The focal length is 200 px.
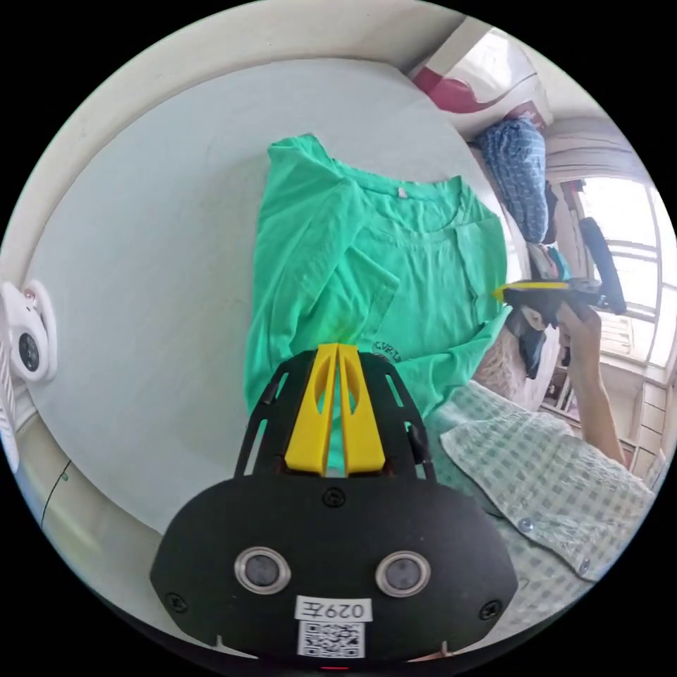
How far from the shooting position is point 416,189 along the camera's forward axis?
20.5 cm

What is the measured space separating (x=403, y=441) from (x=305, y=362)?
0.06 meters

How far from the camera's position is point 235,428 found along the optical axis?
18.3 centimetres

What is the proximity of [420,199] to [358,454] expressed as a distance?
29.2 centimetres

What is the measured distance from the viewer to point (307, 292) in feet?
0.55

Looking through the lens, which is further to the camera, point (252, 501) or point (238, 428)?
point (238, 428)

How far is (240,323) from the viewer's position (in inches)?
6.65

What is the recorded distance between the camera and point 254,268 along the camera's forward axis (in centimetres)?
16.2

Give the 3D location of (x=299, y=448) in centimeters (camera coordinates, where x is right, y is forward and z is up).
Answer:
(-1.5, 6.5, -3.7)

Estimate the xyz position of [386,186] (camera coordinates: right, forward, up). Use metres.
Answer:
(0.054, 0.191, 0.190)

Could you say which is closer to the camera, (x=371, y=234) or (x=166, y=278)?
(x=166, y=278)

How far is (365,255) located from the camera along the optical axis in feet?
0.62

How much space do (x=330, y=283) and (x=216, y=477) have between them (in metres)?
0.26

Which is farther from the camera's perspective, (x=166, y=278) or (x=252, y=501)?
(x=166, y=278)

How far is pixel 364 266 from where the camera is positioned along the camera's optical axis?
0.633 feet

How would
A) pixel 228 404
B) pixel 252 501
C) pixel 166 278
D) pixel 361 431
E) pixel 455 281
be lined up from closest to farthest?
pixel 252 501 → pixel 361 431 → pixel 166 278 → pixel 228 404 → pixel 455 281

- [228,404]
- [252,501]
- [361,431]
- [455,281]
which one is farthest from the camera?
[455,281]

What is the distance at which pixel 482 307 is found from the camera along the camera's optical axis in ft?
0.91

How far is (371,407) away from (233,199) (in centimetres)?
20.4

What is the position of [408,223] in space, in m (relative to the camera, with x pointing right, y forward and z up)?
(0.084, 0.211, 0.150)

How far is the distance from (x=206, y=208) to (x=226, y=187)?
27 mm

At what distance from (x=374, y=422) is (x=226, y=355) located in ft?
0.51

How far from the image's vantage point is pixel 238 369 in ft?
0.58
